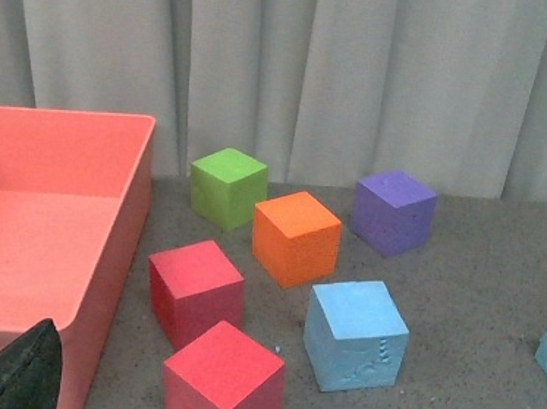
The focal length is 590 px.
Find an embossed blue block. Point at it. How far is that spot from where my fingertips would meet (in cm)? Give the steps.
Where the fingertips would meet: at (306, 342), depth ≈ 10.2 cm
Embossed blue block: at (357, 333), depth ≈ 42.3 cm
Ahead = object depth - fingertip depth = 42.3 - 10.2 = 32.1 cm
Right of the fingertips ≈ 6.9 cm
Down from the fingertips ≈ 5.2 cm
Distance = √(ahead² + right² + down²) = √(32.1² + 6.9² + 5.2²) = 33.2 cm
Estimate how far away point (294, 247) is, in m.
0.528
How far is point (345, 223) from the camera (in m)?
0.660
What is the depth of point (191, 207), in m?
0.667
